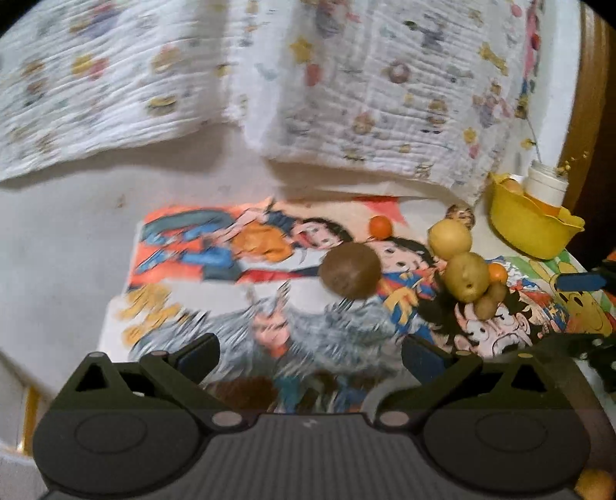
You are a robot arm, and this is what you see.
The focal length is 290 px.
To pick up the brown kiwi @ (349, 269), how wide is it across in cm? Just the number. 5.5
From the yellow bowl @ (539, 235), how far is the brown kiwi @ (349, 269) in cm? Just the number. 37.0
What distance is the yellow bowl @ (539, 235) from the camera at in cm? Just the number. 36.1
